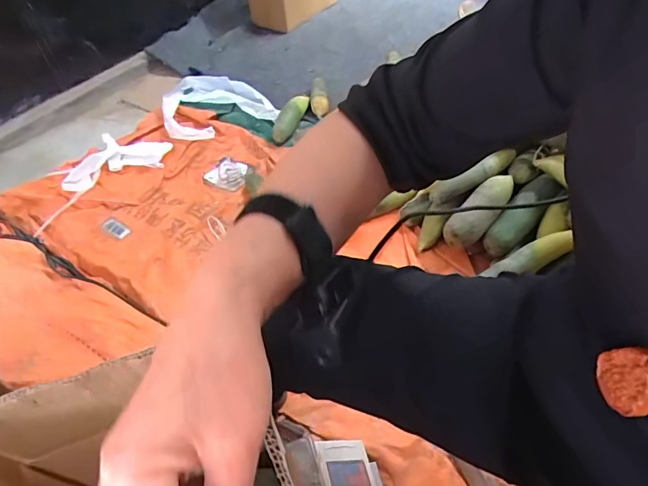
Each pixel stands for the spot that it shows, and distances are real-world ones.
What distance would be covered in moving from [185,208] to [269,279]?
883 millimetres

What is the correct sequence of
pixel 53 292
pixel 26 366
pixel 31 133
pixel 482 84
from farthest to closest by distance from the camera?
1. pixel 31 133
2. pixel 53 292
3. pixel 26 366
4. pixel 482 84

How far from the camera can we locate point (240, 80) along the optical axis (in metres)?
1.33

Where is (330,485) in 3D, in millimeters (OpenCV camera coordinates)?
(8, 312, 549)

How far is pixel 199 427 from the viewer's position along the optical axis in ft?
0.58

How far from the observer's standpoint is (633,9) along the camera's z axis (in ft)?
0.64

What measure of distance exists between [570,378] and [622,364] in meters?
0.08

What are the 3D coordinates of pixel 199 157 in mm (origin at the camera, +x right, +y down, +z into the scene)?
(-342, -235, 1174)

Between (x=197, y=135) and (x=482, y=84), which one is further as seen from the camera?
(x=197, y=135)

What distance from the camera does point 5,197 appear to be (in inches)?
42.77

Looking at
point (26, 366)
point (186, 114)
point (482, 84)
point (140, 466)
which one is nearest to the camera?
point (140, 466)

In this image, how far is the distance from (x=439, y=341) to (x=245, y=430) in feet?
0.74

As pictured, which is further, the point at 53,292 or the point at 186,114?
the point at 186,114

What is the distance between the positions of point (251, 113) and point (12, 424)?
114.6 cm

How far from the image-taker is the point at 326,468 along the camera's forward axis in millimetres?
560

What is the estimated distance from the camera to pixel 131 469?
167mm

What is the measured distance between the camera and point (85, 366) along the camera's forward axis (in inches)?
29.85

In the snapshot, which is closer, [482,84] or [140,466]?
[140,466]

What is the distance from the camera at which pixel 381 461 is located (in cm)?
64.6

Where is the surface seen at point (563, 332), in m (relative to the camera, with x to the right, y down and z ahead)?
(0.195, 0.073, 0.347)

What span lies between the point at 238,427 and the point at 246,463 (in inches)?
0.69

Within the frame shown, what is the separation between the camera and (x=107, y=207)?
1.09m
